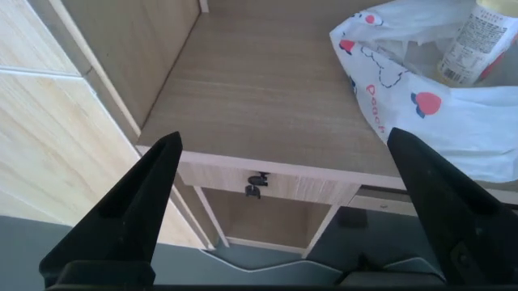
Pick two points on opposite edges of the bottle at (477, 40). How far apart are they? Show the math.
Real span ≈ 6.4 cm
Edge pixels: (460, 30), (502, 55)
Span in the image = √((502 - 460)² + (55 - 30)²) = 49 px
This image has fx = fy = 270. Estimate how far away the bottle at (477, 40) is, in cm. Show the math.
Depth = focal length × real span / span in the image = 270 × 6.4 / 49 = 35.3 cm
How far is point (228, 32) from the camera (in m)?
0.51
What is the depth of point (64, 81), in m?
0.28
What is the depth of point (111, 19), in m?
0.29
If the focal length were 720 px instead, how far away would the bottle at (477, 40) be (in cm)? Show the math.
Depth = focal length × real span / span in the image = 720 × 6.4 / 49 = 94.0 cm
